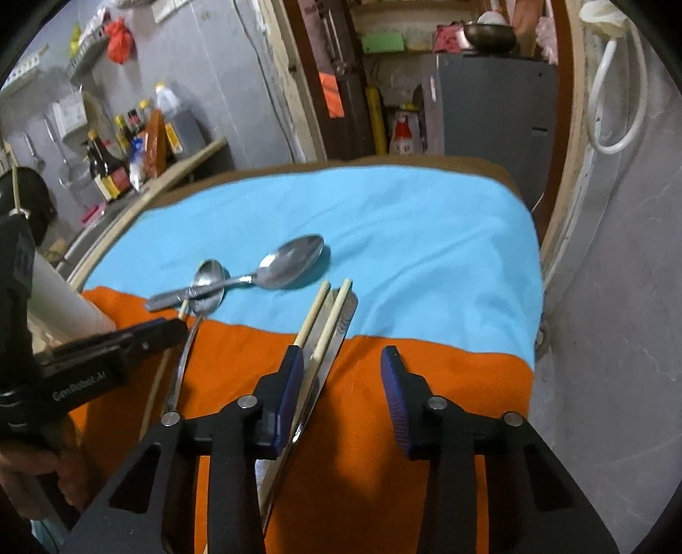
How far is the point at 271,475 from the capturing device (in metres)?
0.096

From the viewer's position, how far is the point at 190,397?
5.14 inches

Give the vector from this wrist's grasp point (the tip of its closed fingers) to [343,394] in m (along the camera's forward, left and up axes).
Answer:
(-0.009, -0.001, -0.017)

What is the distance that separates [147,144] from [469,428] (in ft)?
2.738

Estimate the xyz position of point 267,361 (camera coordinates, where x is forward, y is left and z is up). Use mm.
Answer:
(140, 40, -44)

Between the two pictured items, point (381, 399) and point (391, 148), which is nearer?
point (381, 399)

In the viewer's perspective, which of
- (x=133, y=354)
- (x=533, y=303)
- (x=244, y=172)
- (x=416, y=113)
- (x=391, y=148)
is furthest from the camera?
(x=391, y=148)

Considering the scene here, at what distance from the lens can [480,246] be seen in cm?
14.8

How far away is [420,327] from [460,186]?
122 mm

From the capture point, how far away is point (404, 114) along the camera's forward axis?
1247 mm

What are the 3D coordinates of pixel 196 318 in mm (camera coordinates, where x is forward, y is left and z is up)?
(170, 103, -25)

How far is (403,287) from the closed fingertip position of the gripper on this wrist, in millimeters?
53

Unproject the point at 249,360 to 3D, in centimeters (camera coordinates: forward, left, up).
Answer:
(14.2, 5.2, -4.4)

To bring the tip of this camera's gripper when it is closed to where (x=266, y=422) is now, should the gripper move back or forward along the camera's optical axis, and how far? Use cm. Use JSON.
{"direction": "back", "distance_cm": 5.7}

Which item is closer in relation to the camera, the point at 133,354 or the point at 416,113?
the point at 133,354

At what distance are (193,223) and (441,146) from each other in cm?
94.6

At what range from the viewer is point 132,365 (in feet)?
0.348

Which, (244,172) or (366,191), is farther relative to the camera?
(244,172)

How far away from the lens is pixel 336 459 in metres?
0.100

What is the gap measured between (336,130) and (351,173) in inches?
50.27

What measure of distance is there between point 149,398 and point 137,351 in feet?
0.146

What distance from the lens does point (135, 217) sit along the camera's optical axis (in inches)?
15.77

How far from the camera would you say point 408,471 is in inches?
3.53

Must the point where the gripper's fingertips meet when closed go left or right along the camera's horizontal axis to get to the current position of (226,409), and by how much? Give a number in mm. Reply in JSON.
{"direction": "left", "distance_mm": 37}

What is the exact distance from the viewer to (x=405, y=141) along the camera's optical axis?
130.6cm

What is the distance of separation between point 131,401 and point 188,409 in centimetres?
6.2

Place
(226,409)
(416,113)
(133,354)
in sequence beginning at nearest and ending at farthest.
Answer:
(226,409) → (133,354) → (416,113)
